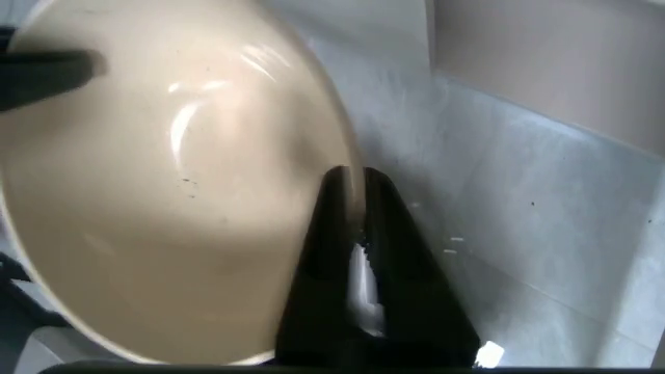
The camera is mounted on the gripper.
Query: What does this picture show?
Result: A black gripper holds the rim of a glossy cream-colored bowl above a gray surface.
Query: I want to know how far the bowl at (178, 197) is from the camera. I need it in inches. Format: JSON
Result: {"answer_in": 7.0}
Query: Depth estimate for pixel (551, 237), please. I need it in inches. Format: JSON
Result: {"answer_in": 22.8}
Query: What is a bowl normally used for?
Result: It is used for holding or serving food.
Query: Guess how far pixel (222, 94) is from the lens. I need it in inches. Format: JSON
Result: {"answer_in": 6.5}
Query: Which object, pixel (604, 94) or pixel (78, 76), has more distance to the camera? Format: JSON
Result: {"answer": "pixel (604, 94)"}
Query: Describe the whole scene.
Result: A shiny beige bowl fills the left side of the view, with its rim between the dark fingers of a gripper. Another dark object reaches over the bowl at the upper left. Behind them is a smooth gray surface with a few small specks and bright reflections, and a pale flat-sided shape is at the top right.
